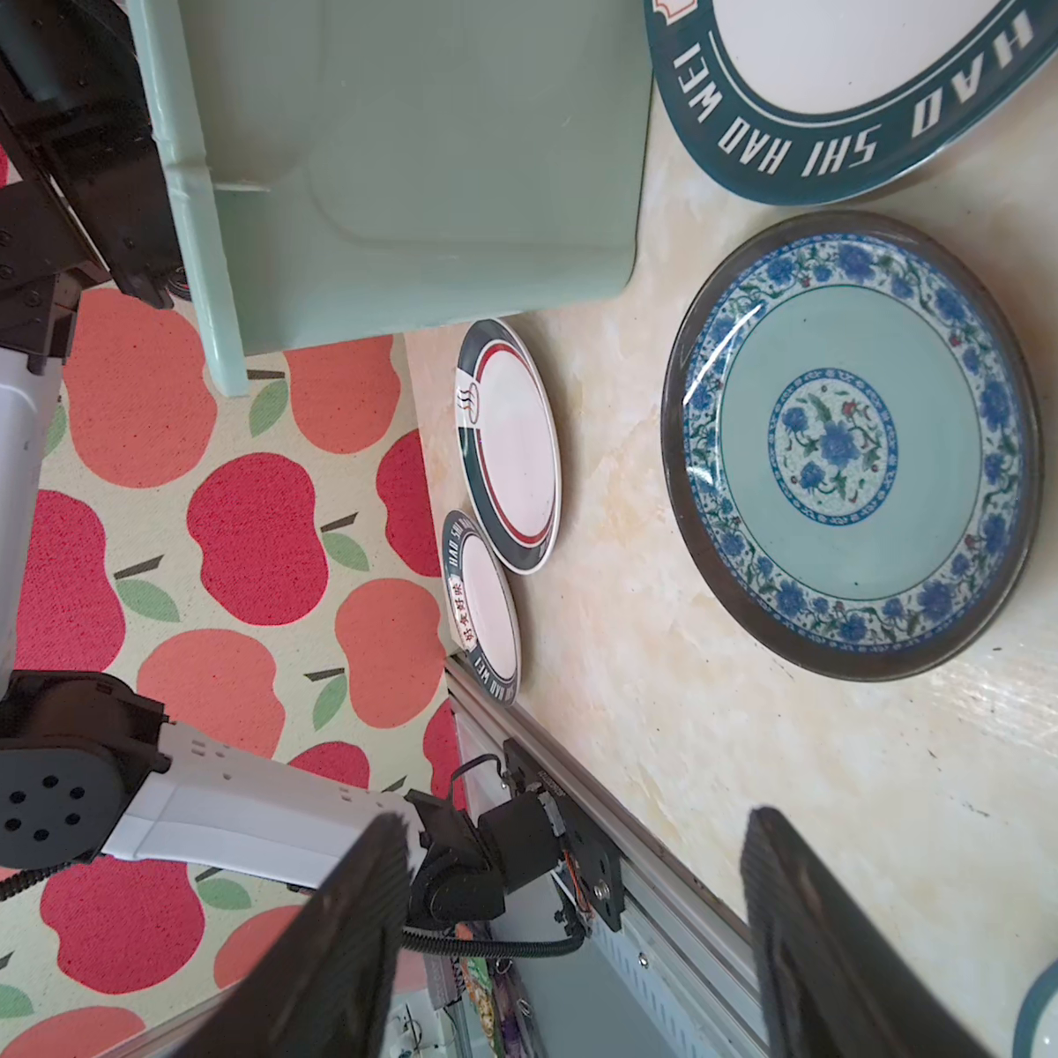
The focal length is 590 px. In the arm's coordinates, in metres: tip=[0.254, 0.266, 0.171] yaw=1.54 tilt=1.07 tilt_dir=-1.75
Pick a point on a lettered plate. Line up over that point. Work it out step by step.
Lettered plate: pixel (814, 93)
Spot straight below the gripper: (1049, 598)
Error right in the image ≈ -0.096 m
Error up in the image ≈ 0.134 m
Image right, in the arm's axes = (cos(yaw), sin(yaw)) = (cos(1.54), sin(1.54)) = (0.031, 1.000)
Image up, in the arm's axes = (-sin(yaw), cos(yaw)) = (-1.000, 0.031)
Move = error right × image right + error up × image up = -0.096 × (0.031, 1.000) + 0.134 × (-1.000, 0.031) = (-0.137, -0.092) m
Goal = tip + move = (0.254, 0.266) + (-0.137, -0.092) = (0.117, 0.174) m
Length of the move = √((-0.137)² + (-0.092)²) = 0.165 m
Lined up already (within 0.02 m)? 0.165 ≥ 0.02, so no
